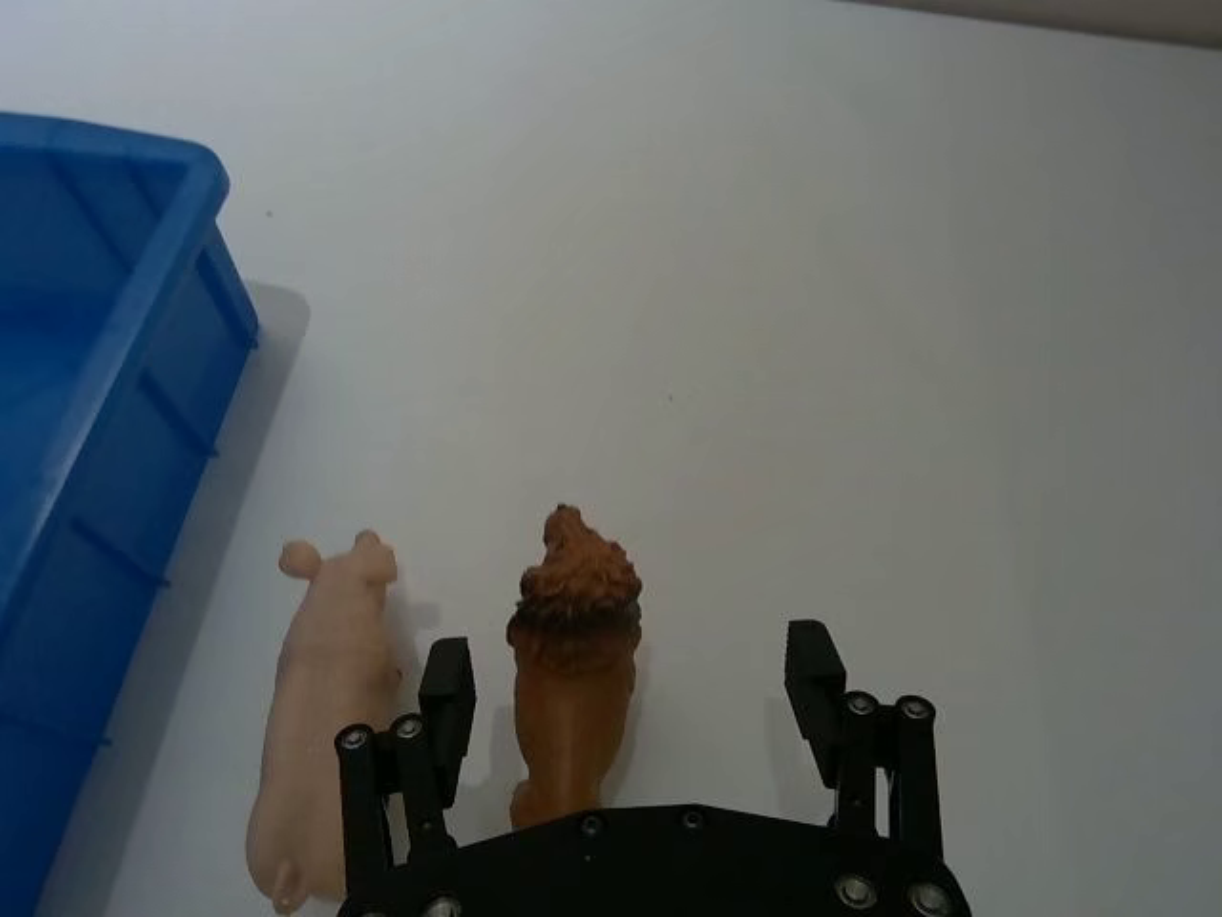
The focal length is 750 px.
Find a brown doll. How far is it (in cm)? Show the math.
Location: (575, 625)
Edge pixels: (518, 666), (634, 666)
Span in pixels = 634 − 518 = 116 px
True span ≈ 2.8 cm
Depth = focal length × true span ÷ span in pixels = 750 × 2.8 ÷ 116 = 18.1 cm
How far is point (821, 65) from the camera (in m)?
0.391
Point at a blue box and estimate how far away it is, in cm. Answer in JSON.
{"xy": [128, 325], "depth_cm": 19.7}
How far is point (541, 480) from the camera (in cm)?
26.6
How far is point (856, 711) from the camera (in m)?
0.148
